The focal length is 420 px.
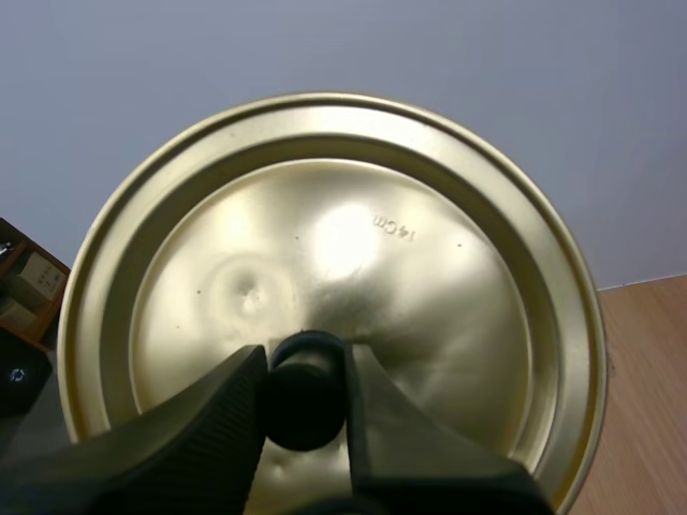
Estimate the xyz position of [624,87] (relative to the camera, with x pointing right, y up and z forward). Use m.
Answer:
(0.212, 0.131, 0.321)

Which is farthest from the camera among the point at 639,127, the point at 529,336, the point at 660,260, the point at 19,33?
the point at 660,260

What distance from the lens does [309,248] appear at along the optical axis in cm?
14.9

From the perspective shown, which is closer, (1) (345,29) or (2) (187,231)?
(2) (187,231)

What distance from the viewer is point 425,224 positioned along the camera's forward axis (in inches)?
5.81

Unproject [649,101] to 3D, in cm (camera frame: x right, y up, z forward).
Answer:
(23.8, 12.4, 32.9)

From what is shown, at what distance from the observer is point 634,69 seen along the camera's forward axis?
311mm

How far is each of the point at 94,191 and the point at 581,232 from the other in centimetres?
47.9

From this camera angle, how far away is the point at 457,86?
1.043ft

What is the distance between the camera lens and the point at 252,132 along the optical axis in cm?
14.6

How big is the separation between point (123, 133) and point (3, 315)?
252.2 centimetres

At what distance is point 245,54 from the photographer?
0.970 feet

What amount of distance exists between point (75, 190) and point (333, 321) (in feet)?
1.143

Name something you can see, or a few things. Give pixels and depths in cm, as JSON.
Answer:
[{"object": "round gold-coloured metal lid", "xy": [451, 323], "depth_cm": 14.5}]

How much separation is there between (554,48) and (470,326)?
0.256 metres

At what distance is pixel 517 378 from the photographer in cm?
14.3

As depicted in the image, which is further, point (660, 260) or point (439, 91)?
point (660, 260)

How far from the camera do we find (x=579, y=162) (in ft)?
1.216
